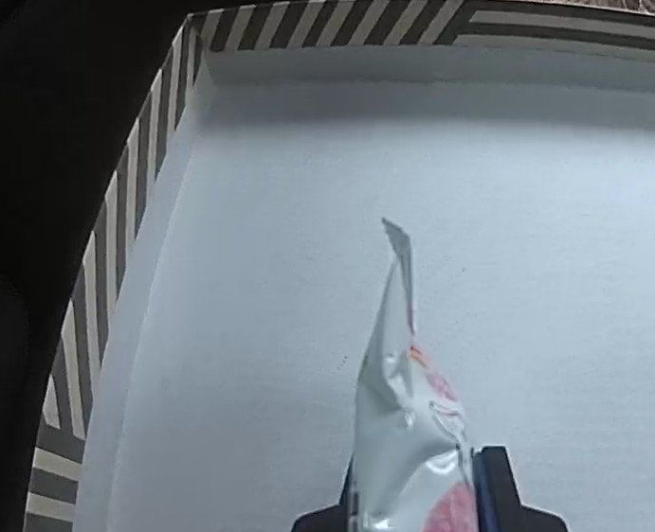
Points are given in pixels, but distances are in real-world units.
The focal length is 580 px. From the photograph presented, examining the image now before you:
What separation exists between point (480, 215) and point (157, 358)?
0.104 m

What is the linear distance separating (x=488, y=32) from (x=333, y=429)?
0.136 meters

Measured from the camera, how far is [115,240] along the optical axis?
15.9cm

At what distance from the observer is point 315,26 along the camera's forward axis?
0.191 m

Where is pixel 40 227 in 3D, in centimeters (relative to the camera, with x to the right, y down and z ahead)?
(-11.0, -1.6, 20.2)

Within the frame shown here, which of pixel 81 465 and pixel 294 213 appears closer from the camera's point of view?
pixel 81 465

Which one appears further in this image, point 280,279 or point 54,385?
point 280,279

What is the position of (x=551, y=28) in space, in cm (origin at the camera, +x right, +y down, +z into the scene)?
(7.1, -8.1, 17.3)

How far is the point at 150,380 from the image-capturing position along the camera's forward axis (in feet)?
0.536

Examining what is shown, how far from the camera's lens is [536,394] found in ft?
0.462

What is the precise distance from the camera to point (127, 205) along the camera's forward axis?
0.165 m

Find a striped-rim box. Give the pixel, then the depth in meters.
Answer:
(482, 29), 0.180 meters

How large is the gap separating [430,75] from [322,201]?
60 millimetres

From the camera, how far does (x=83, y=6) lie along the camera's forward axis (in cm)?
19.4

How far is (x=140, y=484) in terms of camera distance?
0.148 metres

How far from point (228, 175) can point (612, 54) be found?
137 millimetres

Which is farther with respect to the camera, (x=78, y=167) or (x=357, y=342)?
(x=78, y=167)

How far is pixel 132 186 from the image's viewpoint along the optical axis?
6.58 inches
